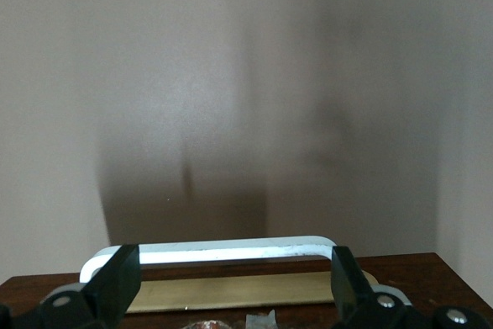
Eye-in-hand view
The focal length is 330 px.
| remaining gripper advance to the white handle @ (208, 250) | 3.7 centimeters |
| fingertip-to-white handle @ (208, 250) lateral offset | 2.0 centimeters left |
